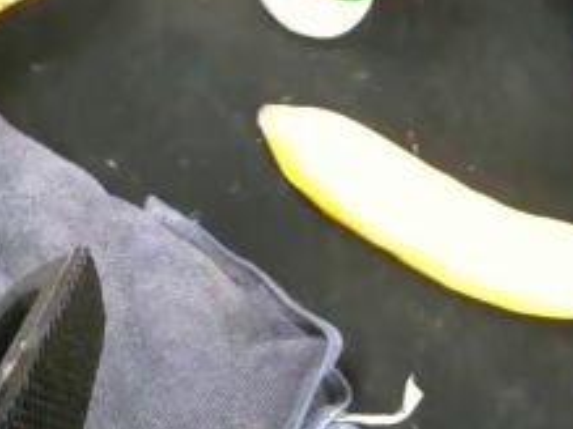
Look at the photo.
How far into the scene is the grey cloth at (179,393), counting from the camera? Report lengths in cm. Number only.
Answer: 23.5
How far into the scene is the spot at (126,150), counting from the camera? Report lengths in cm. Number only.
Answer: 32.6
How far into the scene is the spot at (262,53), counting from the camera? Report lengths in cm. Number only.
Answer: 36.5
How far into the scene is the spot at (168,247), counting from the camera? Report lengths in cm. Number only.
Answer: 26.6
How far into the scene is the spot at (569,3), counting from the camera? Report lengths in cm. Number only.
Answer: 42.5
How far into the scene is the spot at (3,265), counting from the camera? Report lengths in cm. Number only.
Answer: 25.3
